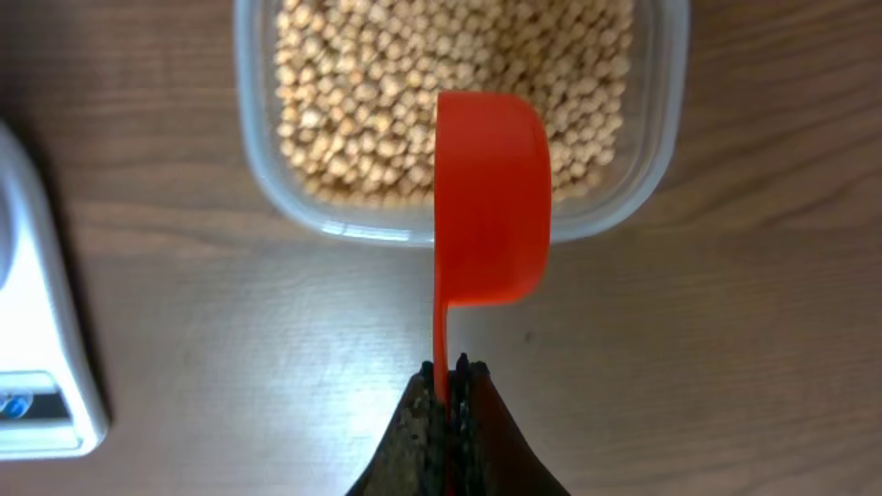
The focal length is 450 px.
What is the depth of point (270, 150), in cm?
16.8
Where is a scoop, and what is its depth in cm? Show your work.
Pixel: (491, 145)
Endpoints: (435, 248), (547, 249)
Size in pixels = √((547 - 435)² + (249 - 248)²) = 112 px
True size ≈ 2.7 cm
Distance = focal length × true size / size in pixels = 450 × 2.7 / 112 = 10.8 cm
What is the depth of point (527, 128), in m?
0.11
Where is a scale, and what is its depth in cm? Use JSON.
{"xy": [53, 419], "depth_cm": 25.4}
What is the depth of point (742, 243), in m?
0.25
